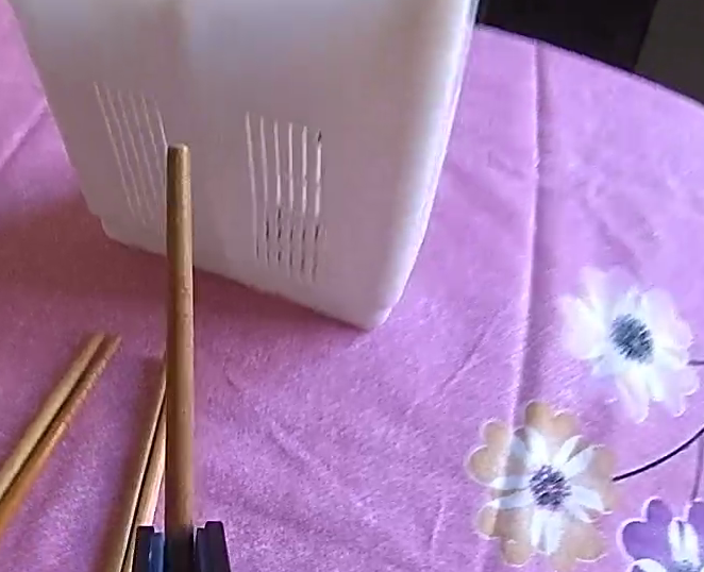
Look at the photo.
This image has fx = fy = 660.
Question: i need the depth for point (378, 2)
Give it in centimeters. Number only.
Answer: 14.2

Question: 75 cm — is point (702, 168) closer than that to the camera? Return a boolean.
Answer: True

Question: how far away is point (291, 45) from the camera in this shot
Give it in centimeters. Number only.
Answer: 16.0

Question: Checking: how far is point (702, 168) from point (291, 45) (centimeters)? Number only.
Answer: 30.0

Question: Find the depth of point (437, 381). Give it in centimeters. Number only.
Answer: 25.0

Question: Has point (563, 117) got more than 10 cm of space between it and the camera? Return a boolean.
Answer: True

